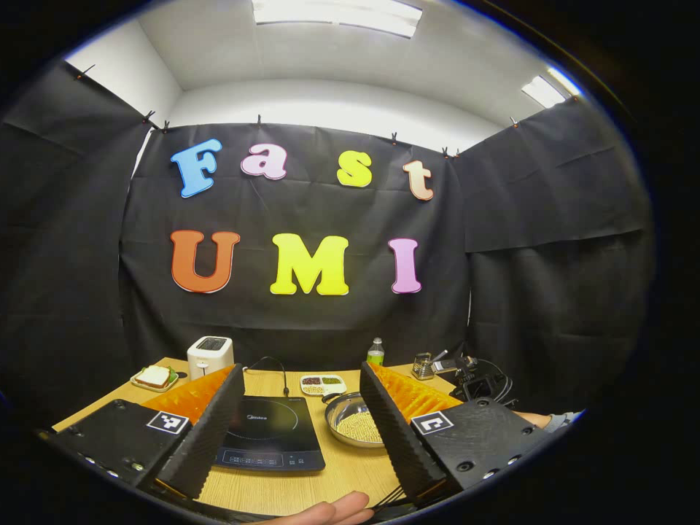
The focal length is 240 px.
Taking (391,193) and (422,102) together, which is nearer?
(391,193)

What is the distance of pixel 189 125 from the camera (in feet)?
2.947

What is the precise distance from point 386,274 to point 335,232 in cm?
32.0

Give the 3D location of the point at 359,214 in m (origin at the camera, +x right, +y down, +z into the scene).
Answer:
(0.052, -0.258, 1.098)

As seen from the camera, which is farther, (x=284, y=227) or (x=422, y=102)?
(x=422, y=102)

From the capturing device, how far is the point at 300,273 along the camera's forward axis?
0.972 m

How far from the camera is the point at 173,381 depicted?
1.585 feet

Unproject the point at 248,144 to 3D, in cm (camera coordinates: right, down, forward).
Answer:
(-48.4, -68.9, 96.2)

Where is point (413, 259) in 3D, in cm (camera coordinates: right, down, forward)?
(31.8, -1.9, 112.7)

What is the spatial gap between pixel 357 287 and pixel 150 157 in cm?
126.8

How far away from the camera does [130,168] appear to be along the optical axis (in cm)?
60.1

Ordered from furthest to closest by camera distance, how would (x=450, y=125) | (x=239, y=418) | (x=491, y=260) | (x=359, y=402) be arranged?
(x=450, y=125)
(x=491, y=260)
(x=359, y=402)
(x=239, y=418)

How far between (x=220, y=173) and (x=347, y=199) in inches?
24.60

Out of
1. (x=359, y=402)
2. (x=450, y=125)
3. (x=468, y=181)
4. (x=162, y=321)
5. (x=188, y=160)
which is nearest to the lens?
(x=359, y=402)

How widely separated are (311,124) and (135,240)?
1.187 m

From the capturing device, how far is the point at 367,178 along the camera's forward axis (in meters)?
1.155

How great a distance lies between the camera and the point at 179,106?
91.6 centimetres

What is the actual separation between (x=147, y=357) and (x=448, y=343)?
149.2cm

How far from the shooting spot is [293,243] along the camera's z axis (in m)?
0.977

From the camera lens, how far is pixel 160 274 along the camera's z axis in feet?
2.377

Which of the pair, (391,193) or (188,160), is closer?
(188,160)

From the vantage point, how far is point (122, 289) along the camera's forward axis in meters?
0.605

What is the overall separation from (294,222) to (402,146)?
89.4 centimetres
